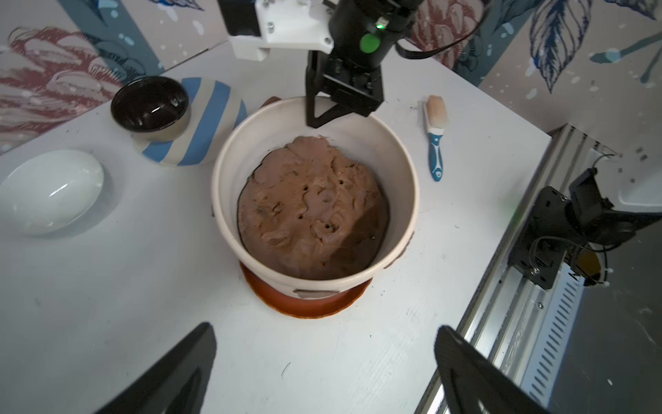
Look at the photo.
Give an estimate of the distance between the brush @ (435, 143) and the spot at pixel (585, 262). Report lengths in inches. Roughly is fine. 13in
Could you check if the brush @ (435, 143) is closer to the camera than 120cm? Yes
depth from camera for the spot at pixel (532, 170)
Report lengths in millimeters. 494mm
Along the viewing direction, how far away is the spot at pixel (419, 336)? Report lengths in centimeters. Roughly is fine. 34cm
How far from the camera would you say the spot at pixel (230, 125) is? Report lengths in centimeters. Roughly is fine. 45cm
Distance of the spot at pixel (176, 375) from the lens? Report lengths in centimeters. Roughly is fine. 7cm
